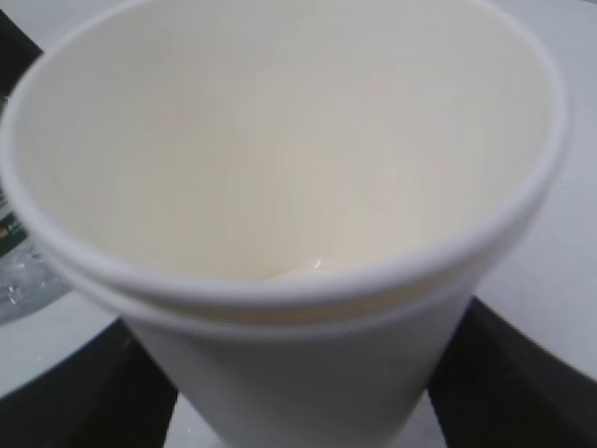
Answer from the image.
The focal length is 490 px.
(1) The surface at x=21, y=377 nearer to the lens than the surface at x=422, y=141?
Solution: No
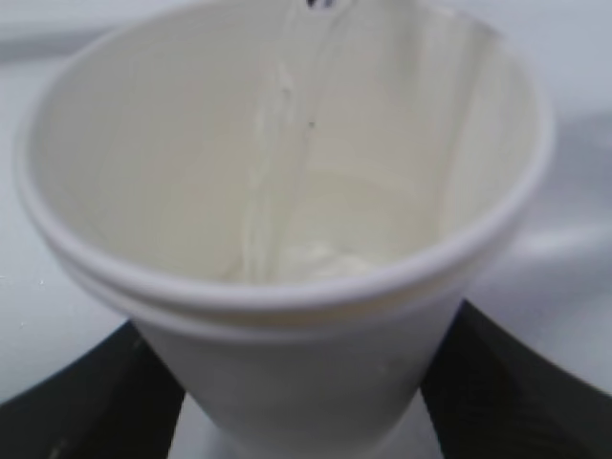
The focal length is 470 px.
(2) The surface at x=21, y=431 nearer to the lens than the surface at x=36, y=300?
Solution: Yes
